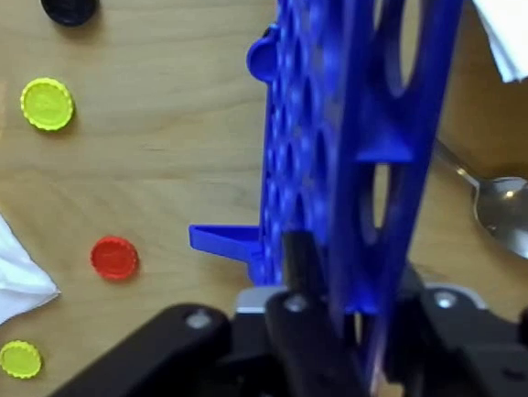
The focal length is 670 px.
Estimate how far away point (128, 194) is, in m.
0.433
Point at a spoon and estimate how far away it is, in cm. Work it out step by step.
Position in the image: (521, 219)
Edges: (481, 225), (517, 177)
Size in the image = √((517 - 481)² + (225 - 177)²) = 60 px
Physical size ≈ 3.5 cm
Depth = focal length · physical size / size in the image = 670 · 3.5 / 60 = 39.1 cm
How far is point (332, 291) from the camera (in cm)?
13.3
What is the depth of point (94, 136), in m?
0.416
